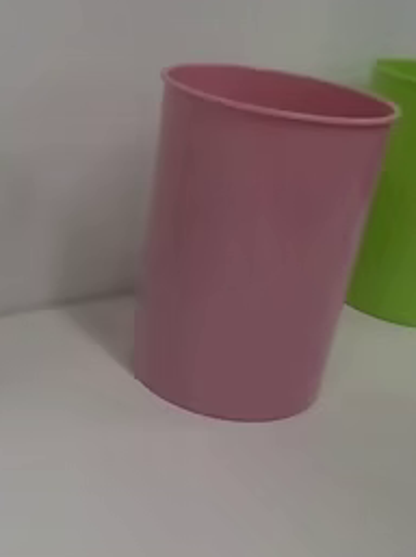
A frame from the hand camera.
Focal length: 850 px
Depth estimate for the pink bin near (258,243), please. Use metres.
0.514 metres

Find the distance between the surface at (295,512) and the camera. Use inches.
19.4 inches

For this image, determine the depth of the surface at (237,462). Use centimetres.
53.0 centimetres

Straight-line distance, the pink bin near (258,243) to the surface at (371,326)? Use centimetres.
27.6 centimetres

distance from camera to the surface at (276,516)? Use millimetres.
485 millimetres

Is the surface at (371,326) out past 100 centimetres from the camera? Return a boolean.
false

